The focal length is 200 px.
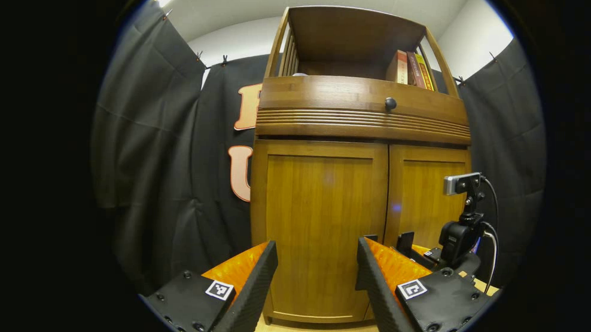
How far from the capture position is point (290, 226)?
1.188ft

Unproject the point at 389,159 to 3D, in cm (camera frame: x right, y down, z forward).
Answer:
(18.6, -1.3, 34.8)

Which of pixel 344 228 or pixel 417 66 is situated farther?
pixel 417 66

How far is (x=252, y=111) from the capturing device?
100.2cm

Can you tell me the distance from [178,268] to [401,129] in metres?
1.444

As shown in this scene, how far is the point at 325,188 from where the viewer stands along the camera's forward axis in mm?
355

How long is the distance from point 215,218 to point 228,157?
441mm

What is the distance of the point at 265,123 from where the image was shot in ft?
1.240

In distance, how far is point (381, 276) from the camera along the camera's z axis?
85mm

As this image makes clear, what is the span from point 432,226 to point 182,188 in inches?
49.85

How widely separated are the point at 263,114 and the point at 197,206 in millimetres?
1019

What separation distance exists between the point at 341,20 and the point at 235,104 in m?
0.783

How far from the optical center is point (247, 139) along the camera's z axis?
101.9 cm

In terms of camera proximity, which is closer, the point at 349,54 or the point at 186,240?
the point at 349,54

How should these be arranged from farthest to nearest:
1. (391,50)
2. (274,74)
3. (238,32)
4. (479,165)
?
(238,32) → (479,165) → (391,50) → (274,74)

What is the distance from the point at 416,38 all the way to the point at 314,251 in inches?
36.33

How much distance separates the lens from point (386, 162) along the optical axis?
34.0 centimetres

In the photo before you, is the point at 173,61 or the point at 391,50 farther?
the point at 173,61

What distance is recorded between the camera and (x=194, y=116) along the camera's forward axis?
1.149 m

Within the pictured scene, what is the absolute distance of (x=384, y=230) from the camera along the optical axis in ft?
1.144

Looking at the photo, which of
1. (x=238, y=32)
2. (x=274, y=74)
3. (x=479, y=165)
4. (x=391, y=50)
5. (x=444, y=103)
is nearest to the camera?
(x=444, y=103)

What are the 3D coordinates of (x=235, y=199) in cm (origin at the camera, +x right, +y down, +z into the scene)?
(-35.1, 21.9, 105.8)

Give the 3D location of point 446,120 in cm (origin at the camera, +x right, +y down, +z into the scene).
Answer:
(34.7, -11.6, 32.8)
